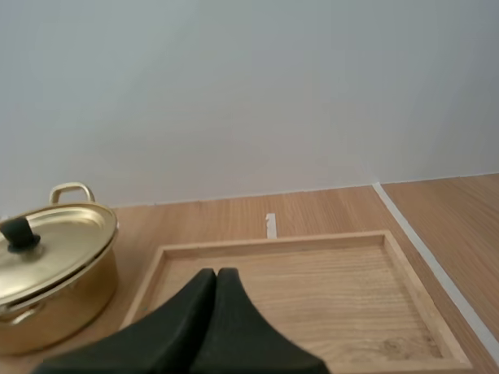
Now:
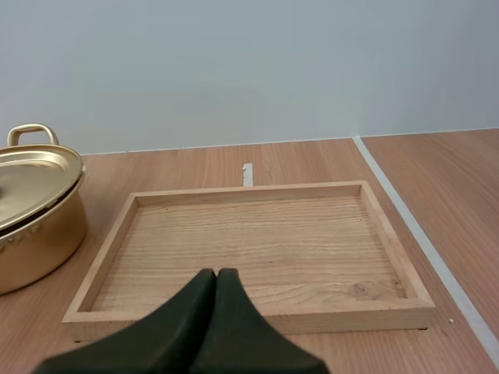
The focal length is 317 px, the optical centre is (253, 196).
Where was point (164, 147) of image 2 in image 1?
[189, 199]
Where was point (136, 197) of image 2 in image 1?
[164, 251]
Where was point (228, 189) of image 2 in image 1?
[253, 242]
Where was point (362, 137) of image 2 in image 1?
[382, 184]
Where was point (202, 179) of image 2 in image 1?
[226, 230]
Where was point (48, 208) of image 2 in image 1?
[85, 265]
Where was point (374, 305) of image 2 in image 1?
[407, 365]
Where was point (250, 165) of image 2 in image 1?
[272, 215]
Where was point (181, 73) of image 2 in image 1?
[207, 131]
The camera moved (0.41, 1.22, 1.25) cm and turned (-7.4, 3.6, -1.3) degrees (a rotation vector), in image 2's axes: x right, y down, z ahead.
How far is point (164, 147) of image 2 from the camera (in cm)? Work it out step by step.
Match in image 1: (189, 199)
Lens distortion: small
With the camera's turn undone = (189, 199) rotated by (7.4, -3.6, 1.3) degrees = (168, 156)
Disparity in y = 156 - 147 = 9 px, too small to triangulate
Depth by eye ≈ 48.2 cm
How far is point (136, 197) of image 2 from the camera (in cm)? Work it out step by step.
Match in image 1: (164, 251)
Lens distortion: small
With the camera's turn undone = (164, 251) rotated by (7.4, -3.6, 1.3) degrees = (143, 208)
Disparity in y = 208 - 197 = 11 px
Pixels from centre = 208 - 196 = 12 px
Depth = (focal length · move down - pixels from centre · move ahead) / disparity = (317 · 1.22 - 12 · 1.25) / 11 = (386.74 - 15) / 11 = 371.74 / 11 = 33.8 cm
